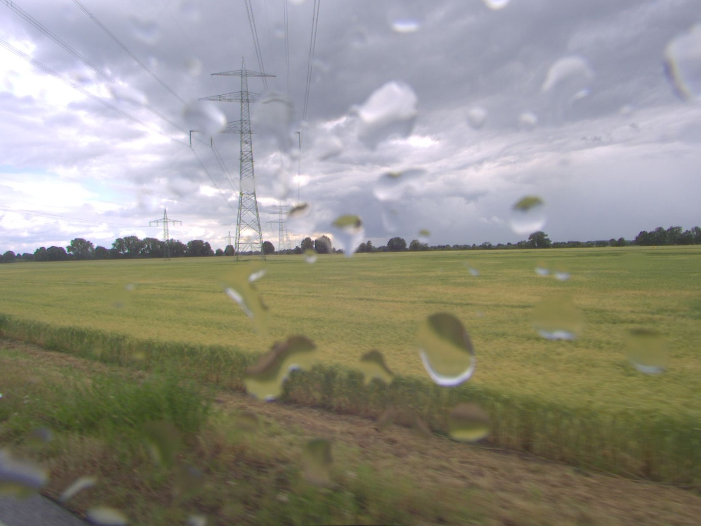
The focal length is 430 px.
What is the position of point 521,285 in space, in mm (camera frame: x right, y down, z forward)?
(11377, 1417, 28577)

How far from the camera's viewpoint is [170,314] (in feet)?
51.9

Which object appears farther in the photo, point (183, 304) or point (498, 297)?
point (498, 297)

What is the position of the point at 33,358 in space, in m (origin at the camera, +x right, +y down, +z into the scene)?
(-7.06, 2.04, 9.59)

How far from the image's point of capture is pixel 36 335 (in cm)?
1301

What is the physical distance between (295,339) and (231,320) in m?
4.37

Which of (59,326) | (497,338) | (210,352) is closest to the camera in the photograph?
(210,352)

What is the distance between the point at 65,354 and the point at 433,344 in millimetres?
9195

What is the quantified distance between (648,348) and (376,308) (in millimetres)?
9824

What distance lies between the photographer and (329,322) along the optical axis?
13471mm

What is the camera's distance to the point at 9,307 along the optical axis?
1805 cm

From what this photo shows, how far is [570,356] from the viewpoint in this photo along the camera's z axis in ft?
27.8

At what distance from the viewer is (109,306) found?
1894 cm

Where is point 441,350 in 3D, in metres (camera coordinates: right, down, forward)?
(1.94, 1.79, 9.09)

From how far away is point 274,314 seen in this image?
50.0 feet

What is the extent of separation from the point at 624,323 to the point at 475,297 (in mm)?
7805

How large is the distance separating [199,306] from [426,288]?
14474 millimetres

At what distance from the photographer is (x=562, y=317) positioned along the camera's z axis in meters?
14.4

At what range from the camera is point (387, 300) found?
20626 mm

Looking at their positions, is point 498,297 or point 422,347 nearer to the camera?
point 422,347

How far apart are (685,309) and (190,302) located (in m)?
20.5

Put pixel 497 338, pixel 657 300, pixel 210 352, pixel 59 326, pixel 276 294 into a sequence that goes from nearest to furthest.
pixel 210 352
pixel 497 338
pixel 59 326
pixel 657 300
pixel 276 294

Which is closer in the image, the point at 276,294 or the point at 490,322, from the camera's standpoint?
the point at 490,322
